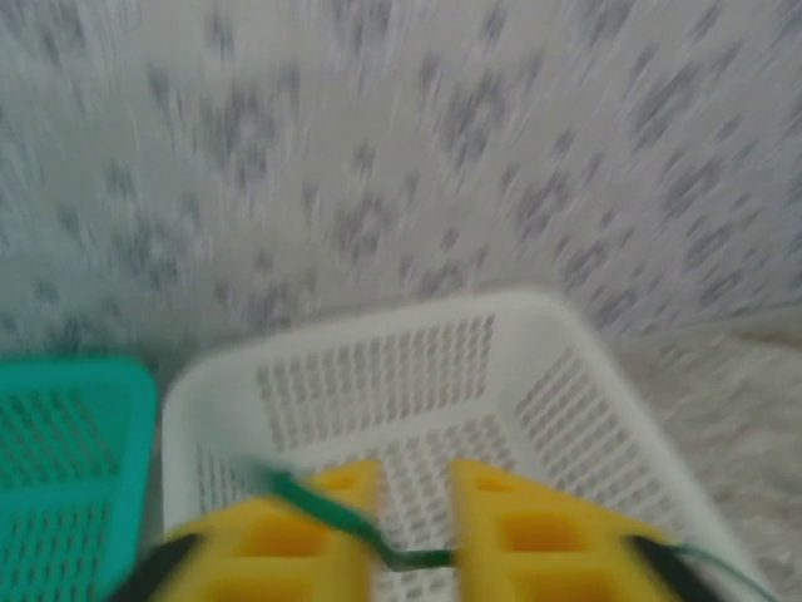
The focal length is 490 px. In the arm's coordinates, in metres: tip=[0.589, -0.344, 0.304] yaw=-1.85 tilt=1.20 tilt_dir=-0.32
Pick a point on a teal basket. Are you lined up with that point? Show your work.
Teal basket: pixel (77, 417)
Where the gripper would land if lowered vertically: below the picture
Gap right in the picture ~ -0.185 m
Gap up in the picture ~ 0.111 m
Picture right, in the arm's axes = (cos(yaw), sin(yaw)) = (cos(-1.85), sin(-1.85)) = (-0.276, -0.961)
Picture up, in the arm's axes = (-sin(yaw), cos(yaw)) = (0.961, -0.276)
Move = gap right * picture right + gap up * picture up = -0.185 * (-0.276, -0.961) + 0.111 * (0.961, -0.276) = (0.158, 0.147) m
Target = tip + move = (0.589, -0.344) + (0.158, 0.147) = (0.747, -0.197) m
Distance to move = sqrt(0.158**2 + 0.147**2) = 0.216 m
Lined up (within 0.02 m)? 0.216 >= 0.02, so no
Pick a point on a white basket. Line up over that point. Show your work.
White basket: pixel (499, 379)
Where the gripper would land if lowered vertically: below the picture
Gap right in the picture ~ 0.089 m
Gap up in the picture ~ 0.177 m
Picture right, in the arm's axes = (cos(yaw), sin(yaw)) = (cos(-1.85), sin(-1.85)) = (-0.276, -0.961)
Picture up, in the arm's axes = (-sin(yaw), cos(yaw)) = (0.961, -0.276)
Move = gap right * picture right + gap up * picture up = 0.089 * (-0.276, -0.961) + 0.177 * (0.961, -0.276) = (0.146, -0.134) m
Target = tip + move = (0.589, -0.344) + (0.146, -0.134) = (0.735, -0.478) m
Distance to move = sqrt(0.146**2 + (-0.134)**2) = 0.198 m
Lined up before the move (within 0.02 m)? 0.198 >= 0.02, so no
